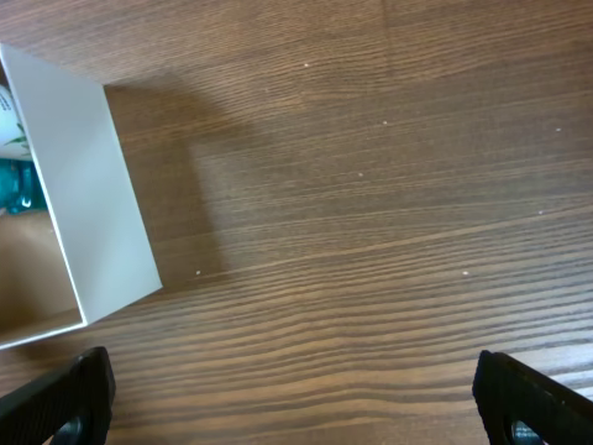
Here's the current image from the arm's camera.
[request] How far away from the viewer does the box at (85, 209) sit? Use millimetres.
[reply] around 283 millimetres
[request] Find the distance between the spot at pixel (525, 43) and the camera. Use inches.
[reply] around 11.7 inches
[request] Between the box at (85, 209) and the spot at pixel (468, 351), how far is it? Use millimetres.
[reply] around 313 millimetres
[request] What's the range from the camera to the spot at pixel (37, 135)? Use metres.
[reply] around 0.257 metres
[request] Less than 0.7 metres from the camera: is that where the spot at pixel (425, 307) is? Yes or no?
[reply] yes
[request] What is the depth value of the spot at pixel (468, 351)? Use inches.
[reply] around 12.7 inches
